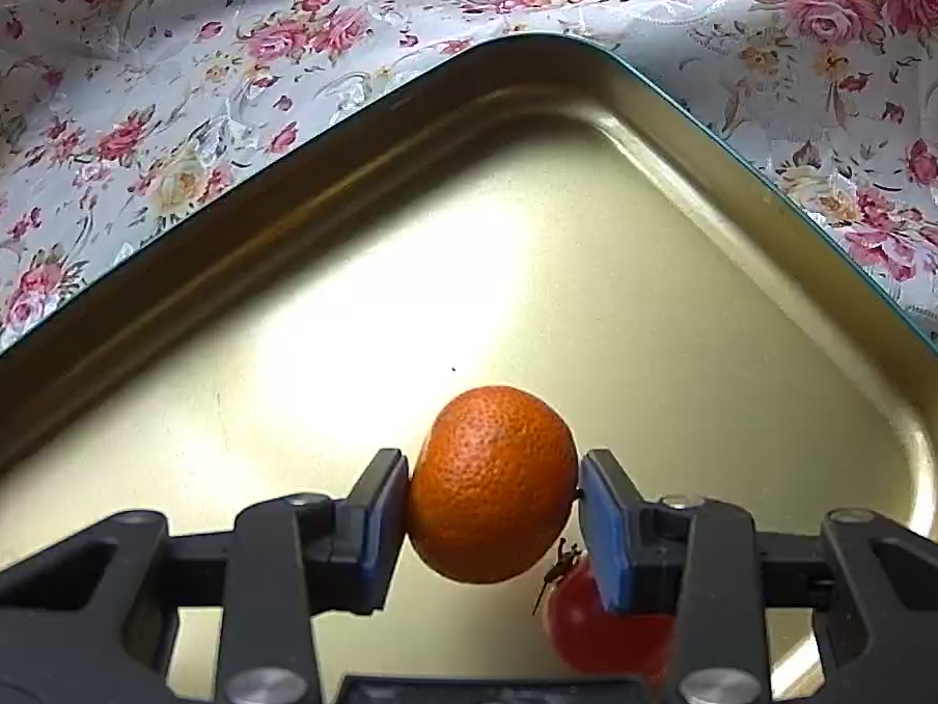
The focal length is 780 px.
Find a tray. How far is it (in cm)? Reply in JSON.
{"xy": [526, 218], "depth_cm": 24.3}
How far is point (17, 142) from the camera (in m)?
0.313
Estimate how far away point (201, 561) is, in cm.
8.4
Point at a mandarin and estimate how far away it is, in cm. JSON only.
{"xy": [491, 489], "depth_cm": 12.0}
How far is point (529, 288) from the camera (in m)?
0.232
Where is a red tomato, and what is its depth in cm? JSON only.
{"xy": [595, 640], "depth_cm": 15.8}
